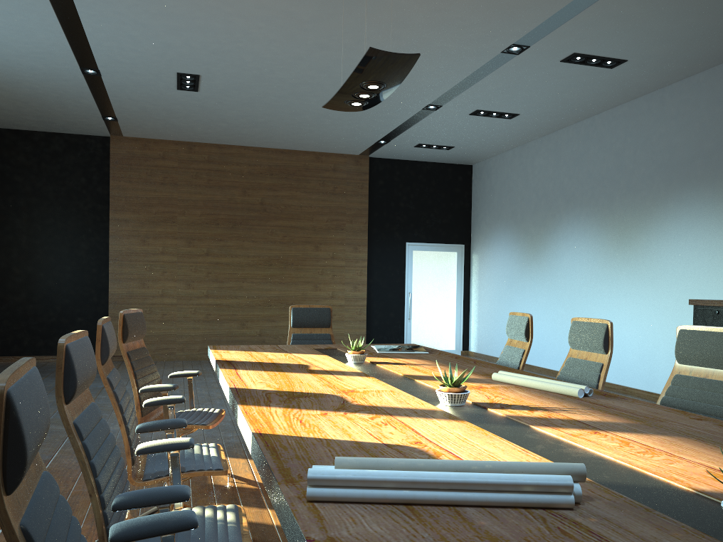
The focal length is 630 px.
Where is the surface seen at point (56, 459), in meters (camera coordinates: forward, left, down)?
(4.52, 2.21, 1.37)

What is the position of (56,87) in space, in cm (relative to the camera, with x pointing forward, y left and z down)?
(794, 378, -228)

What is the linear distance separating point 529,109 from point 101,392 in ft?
21.4

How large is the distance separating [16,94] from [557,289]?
7.94m

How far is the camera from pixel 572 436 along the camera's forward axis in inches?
82.6

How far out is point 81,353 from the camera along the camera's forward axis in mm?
2042

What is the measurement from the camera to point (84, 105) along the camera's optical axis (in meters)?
8.73

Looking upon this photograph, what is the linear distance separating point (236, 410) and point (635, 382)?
6.54 metres

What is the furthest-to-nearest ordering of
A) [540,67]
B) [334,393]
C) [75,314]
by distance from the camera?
[75,314] → [540,67] → [334,393]

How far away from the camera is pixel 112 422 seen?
5769 mm

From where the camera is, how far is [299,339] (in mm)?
5684

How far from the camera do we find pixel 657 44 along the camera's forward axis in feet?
20.5

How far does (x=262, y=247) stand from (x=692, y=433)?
9417 millimetres

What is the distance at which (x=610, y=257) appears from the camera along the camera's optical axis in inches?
327

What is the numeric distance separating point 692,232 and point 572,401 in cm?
514

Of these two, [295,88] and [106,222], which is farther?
[106,222]

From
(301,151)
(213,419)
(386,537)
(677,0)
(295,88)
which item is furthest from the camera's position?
(301,151)

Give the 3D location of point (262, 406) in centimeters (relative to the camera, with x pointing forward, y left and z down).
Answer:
(253, 40, 55)

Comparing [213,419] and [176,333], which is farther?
[176,333]

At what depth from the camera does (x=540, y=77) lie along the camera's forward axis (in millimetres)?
7260

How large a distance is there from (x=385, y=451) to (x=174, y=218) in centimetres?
950

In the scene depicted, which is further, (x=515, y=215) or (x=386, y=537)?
(x=515, y=215)

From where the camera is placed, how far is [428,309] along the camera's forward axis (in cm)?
1206
